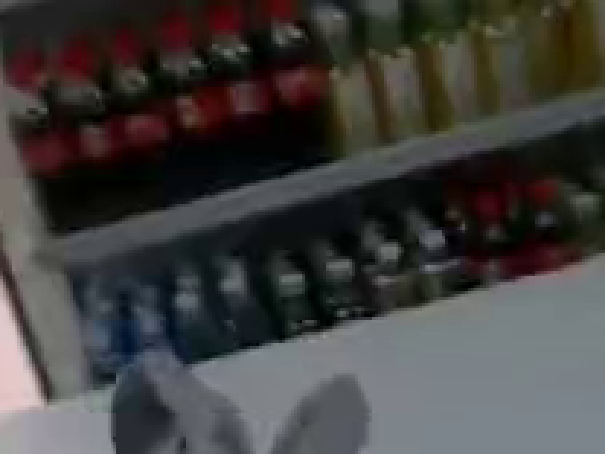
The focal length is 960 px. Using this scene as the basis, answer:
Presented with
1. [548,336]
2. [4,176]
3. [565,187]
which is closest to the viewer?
[548,336]

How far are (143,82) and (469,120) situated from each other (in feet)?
1.488

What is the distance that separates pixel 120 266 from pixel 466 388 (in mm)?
1154

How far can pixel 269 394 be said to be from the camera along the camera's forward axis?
0.556 meters

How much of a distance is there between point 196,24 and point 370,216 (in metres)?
0.438

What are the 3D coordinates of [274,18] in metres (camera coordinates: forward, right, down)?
(1.339, -0.042, -0.280)

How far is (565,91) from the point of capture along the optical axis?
1.402 m

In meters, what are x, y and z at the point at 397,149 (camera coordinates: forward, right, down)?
(1.350, 0.124, -0.102)

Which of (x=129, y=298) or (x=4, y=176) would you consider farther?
(x=129, y=298)

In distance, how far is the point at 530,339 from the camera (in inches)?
21.47

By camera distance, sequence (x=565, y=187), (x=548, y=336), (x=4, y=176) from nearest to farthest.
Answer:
(x=548, y=336), (x=4, y=176), (x=565, y=187)

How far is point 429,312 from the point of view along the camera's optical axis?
0.613m

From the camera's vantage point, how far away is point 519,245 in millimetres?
1420

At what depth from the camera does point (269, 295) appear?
145.6 cm

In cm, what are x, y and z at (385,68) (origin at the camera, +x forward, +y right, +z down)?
(135.0, 10.7, -21.2)

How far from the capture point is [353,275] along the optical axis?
1.455 m

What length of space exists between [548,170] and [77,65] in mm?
747

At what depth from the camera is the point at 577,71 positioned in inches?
54.85

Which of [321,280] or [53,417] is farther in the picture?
[321,280]

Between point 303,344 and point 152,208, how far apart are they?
754mm

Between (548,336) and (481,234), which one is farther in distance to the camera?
(481,234)

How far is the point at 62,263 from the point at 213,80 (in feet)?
1.088

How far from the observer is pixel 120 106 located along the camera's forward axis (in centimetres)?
131.6
